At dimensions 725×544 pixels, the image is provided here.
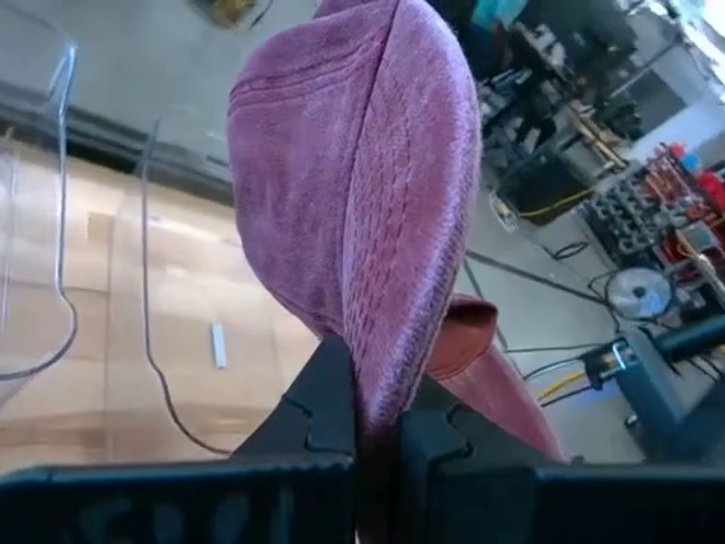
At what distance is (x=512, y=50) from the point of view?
394.6cm

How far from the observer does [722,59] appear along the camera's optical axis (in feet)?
13.446

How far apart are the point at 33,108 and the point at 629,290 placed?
5.234 meters

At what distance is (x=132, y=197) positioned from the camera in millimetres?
408

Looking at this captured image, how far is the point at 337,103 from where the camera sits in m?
0.118

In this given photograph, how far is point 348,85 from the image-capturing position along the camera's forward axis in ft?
0.378

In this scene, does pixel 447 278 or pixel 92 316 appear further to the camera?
pixel 92 316

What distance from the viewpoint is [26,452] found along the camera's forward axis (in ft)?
0.825

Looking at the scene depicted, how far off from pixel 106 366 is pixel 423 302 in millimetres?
300

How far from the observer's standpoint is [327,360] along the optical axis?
9.2 centimetres

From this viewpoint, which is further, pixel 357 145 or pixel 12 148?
pixel 12 148

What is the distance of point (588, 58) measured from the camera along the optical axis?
150.07 inches

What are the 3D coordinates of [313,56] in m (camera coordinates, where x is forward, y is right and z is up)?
(0.123, -0.013, 0.054)

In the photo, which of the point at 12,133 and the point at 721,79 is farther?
the point at 721,79

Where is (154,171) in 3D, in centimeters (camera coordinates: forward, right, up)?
(44.0, -19.4, 9.4)

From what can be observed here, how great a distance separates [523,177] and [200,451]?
168.49 inches

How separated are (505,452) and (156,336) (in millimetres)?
336

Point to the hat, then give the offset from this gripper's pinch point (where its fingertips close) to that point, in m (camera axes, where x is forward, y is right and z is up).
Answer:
[360, 197], offset (-0.002, -0.001, 0.037)
